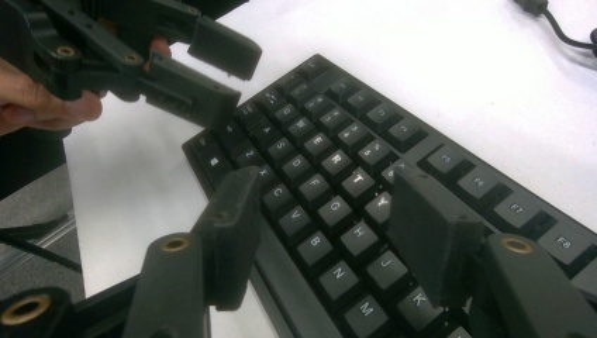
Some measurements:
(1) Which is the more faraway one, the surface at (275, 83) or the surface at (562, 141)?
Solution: the surface at (275, 83)
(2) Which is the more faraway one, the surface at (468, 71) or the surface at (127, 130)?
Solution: the surface at (127, 130)
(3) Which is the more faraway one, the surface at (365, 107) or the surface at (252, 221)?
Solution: the surface at (365, 107)
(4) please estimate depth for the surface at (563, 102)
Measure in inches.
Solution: 7.2 in
